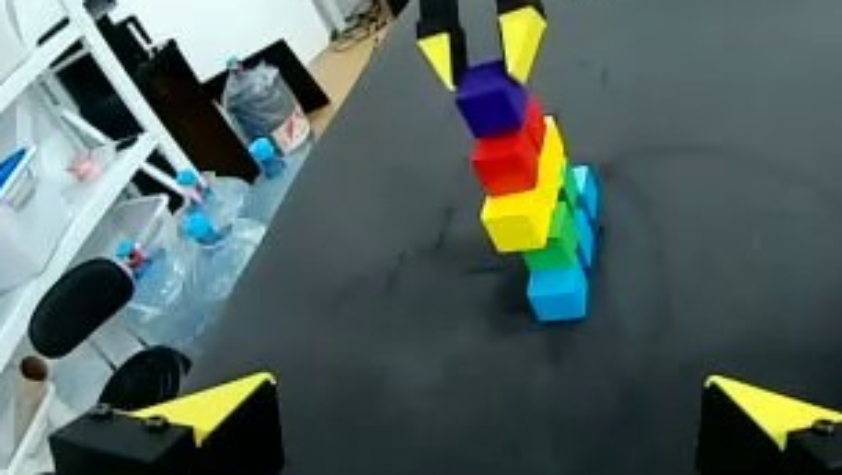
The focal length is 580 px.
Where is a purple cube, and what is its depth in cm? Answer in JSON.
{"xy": [492, 103], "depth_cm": 31.6}
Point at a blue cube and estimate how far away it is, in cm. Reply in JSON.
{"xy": [553, 291], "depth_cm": 35.2}
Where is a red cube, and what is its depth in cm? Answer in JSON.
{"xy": [503, 161], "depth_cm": 32.6}
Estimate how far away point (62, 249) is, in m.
1.20
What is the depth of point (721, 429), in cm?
9.2
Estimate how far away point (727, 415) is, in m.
0.09
